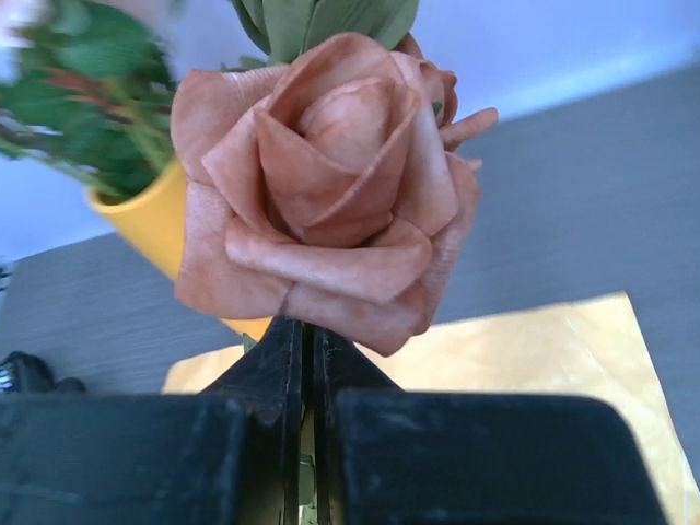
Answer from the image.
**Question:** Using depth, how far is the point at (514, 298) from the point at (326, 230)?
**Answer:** 0.442 m

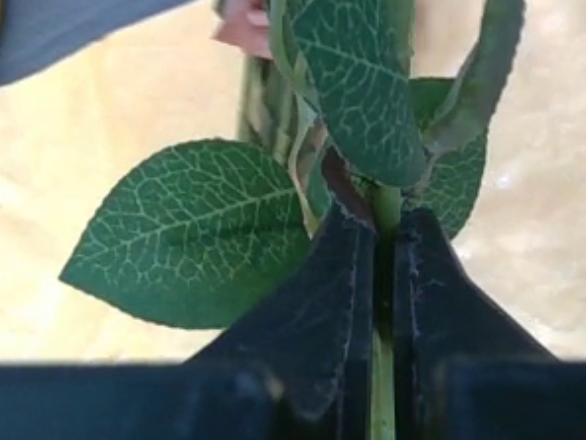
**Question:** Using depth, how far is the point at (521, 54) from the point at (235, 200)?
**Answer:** 0.191 m

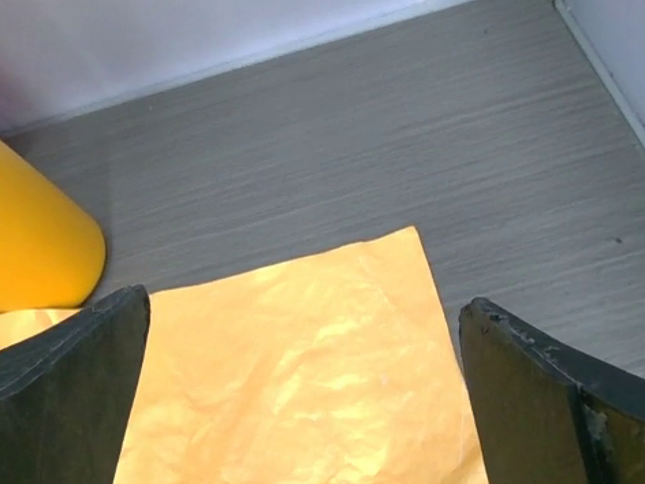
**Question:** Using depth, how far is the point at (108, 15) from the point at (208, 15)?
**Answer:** 0.101 m

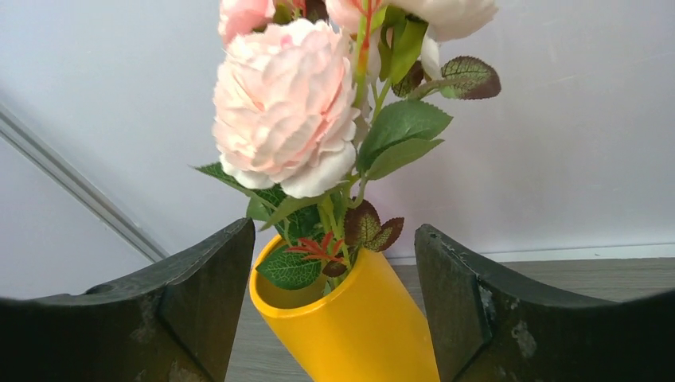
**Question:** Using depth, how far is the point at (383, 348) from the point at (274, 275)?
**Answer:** 0.094 m

